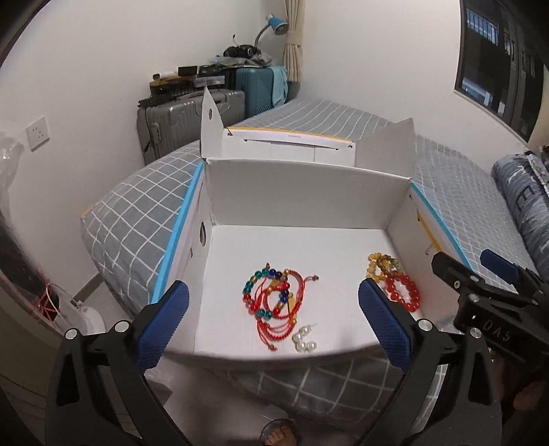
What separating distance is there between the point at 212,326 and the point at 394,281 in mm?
273

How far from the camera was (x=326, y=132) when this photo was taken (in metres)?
0.832

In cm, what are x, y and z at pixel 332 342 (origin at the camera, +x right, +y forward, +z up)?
(7.2, 22.2, -14.3)

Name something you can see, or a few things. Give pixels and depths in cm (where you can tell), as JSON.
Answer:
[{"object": "open white cardboard box", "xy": [308, 191], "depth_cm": 30.9}, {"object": "red bead bracelet", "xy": [403, 291]}, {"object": "box lid", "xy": [291, 144], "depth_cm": 49.3}]

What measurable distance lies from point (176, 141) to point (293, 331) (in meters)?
0.696

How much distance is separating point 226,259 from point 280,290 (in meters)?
0.090

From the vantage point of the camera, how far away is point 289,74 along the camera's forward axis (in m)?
1.011

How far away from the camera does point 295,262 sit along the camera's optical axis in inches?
12.01

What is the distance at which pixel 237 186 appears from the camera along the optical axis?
0.295 metres

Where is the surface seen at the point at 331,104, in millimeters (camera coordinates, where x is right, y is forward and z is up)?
(360, 1100, 738)

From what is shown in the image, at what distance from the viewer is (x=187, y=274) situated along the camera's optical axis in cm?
20.0

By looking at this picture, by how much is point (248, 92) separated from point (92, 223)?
0.878 metres

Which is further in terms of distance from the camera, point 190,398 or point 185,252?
point 190,398

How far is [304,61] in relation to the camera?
1.037 meters

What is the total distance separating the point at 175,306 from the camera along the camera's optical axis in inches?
3.64

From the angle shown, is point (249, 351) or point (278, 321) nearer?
point (249, 351)

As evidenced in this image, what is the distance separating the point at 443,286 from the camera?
0.710 ft

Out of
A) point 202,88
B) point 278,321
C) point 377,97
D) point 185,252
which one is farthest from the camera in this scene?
point 377,97
